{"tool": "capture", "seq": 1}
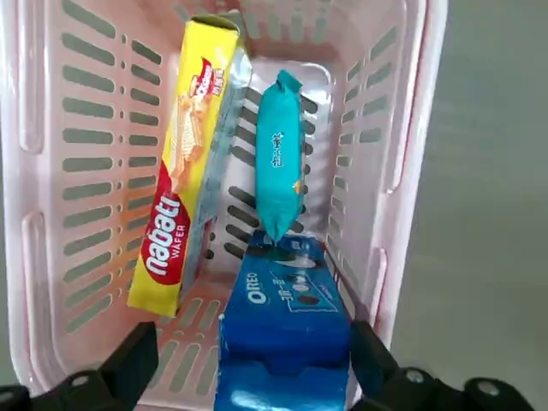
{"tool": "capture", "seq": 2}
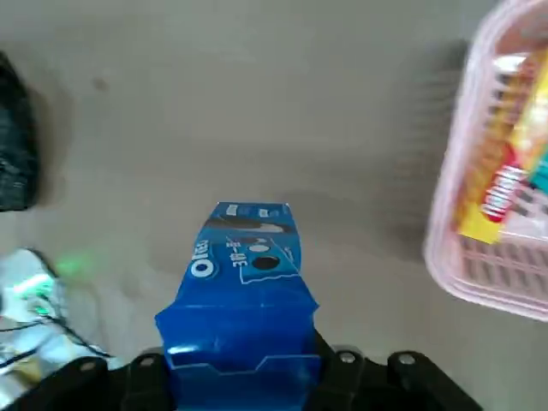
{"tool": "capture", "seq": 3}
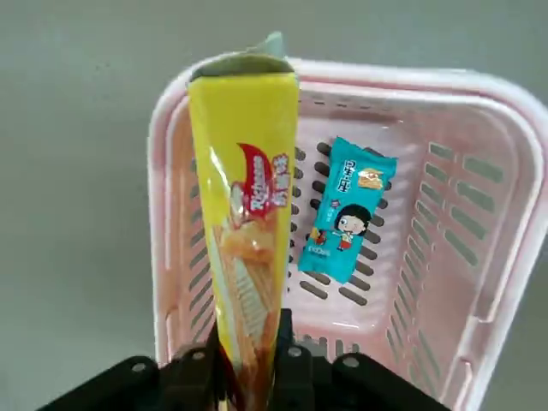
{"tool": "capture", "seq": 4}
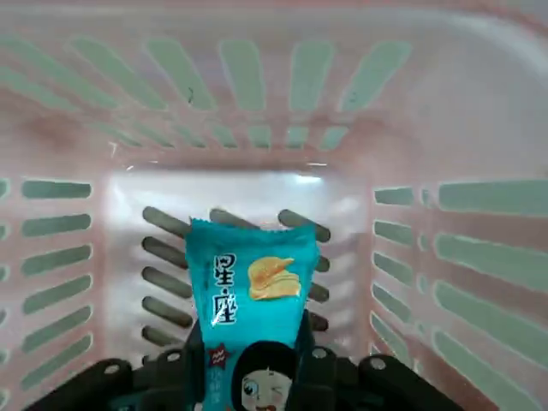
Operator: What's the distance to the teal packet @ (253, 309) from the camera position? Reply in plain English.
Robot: 12.8 cm from the camera.
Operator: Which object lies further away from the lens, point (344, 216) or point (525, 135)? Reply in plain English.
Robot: Point (344, 216) is deeper.
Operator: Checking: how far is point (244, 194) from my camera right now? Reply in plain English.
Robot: Close to 19.8 cm.
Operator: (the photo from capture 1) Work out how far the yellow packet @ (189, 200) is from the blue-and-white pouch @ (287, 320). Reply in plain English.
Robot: 10.8 cm
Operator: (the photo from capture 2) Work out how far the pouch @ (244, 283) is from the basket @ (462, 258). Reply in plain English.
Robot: It's about 33.8 cm.
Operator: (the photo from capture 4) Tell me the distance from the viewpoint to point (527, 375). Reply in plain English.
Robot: 7.6 cm or so.
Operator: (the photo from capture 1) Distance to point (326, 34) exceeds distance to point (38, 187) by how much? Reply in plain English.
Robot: 7.2 cm, approximately.
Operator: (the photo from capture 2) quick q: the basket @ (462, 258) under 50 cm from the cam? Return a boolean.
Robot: true
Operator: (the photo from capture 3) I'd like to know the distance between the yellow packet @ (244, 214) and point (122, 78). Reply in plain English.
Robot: About 28.9 cm, straight-line.
